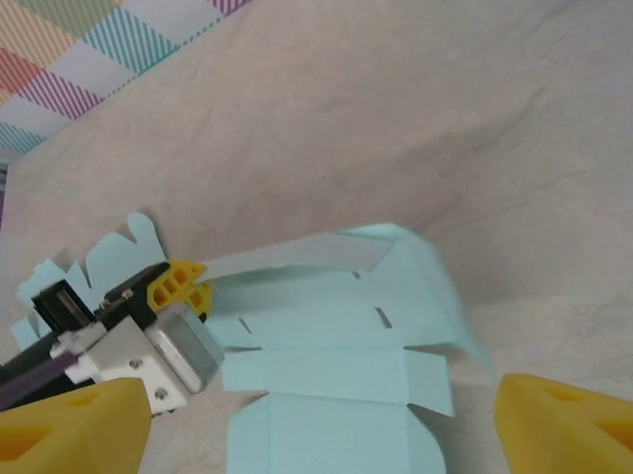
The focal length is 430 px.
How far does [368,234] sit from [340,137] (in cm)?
17.5

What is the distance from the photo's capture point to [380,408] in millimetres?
318

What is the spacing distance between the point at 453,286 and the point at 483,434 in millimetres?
101

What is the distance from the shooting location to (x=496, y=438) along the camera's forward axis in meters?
0.279

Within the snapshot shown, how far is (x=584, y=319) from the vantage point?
0.870 feet

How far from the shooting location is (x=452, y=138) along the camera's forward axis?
1.099 ft

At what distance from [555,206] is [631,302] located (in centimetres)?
7.3

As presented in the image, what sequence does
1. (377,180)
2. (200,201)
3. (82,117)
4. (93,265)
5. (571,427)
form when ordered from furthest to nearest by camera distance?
(82,117) → (93,265) → (200,201) → (377,180) → (571,427)

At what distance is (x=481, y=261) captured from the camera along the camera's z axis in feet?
1.001

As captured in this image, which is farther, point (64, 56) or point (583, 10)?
point (64, 56)

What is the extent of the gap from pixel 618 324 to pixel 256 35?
17.41 inches

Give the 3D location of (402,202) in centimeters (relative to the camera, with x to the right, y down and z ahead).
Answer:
(7.0, -2.8, 34.7)

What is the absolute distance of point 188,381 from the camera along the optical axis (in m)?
0.200

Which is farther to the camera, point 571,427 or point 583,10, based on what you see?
point 583,10

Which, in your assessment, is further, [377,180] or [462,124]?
[377,180]

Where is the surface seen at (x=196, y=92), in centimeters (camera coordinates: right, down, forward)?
(-14.9, -17.9, 52.4)

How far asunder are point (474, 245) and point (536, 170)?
0.067m

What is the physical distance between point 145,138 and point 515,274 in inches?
18.99

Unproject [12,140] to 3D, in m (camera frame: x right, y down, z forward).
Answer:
(-0.544, -0.172, 0.748)

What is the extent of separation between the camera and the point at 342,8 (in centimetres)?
42.1

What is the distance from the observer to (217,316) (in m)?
0.362

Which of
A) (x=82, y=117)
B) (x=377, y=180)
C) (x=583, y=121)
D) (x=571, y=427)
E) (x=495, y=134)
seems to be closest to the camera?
(x=571, y=427)

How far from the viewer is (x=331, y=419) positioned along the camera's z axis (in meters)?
0.339
